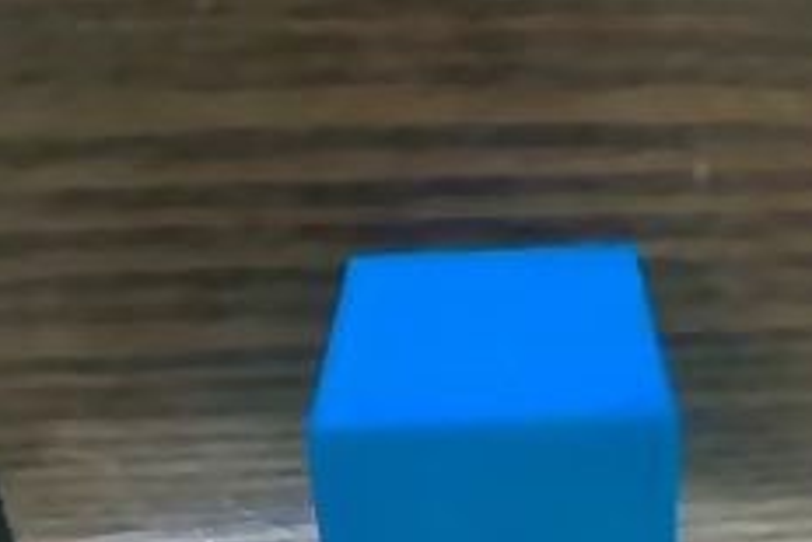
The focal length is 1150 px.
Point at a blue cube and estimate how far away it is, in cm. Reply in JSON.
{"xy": [498, 421], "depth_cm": 7.8}
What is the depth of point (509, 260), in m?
0.10
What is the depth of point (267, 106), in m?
0.10
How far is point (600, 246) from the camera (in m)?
0.10
